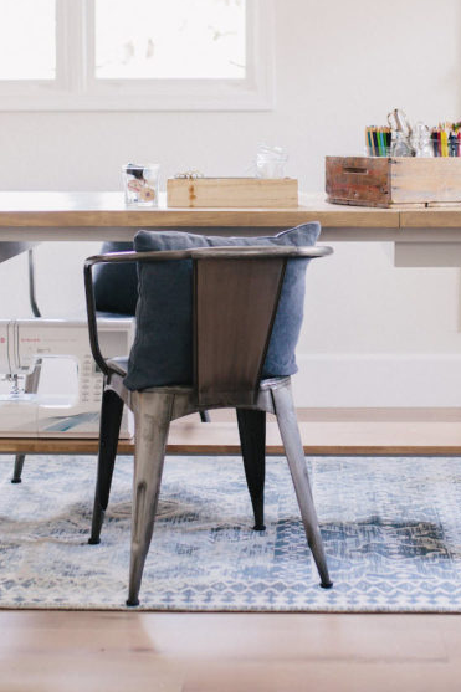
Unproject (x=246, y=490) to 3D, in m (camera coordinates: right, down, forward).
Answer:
(0.05, 0.40, 3.19)

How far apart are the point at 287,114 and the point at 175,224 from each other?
1.56 metres

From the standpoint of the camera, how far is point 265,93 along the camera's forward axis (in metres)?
3.95

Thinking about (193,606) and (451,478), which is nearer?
(193,606)

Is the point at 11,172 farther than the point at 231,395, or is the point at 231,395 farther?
the point at 11,172

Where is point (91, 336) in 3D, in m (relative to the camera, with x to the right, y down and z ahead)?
(-0.32, -0.03, 2.54)

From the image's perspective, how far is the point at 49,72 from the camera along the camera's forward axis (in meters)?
4.05

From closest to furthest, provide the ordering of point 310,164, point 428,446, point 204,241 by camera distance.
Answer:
point 204,241 < point 428,446 < point 310,164

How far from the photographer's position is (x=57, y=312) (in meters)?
4.18

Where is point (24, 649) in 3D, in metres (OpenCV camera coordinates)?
(-0.40, 0.58, 2.25)

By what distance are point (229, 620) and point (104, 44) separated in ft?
7.89

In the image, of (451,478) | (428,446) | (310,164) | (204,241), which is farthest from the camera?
(310,164)

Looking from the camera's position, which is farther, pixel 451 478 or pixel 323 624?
pixel 451 478

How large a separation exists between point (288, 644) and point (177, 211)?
3.23ft

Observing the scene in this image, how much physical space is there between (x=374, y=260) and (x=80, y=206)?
67.2 inches

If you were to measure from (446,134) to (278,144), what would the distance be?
1429 mm

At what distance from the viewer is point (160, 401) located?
2.37 metres

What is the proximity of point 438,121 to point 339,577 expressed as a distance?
2058 millimetres

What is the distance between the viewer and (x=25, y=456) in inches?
138

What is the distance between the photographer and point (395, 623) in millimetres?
2342

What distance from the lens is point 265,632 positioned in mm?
2300

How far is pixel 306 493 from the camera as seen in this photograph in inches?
95.5

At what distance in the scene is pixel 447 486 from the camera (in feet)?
10.5
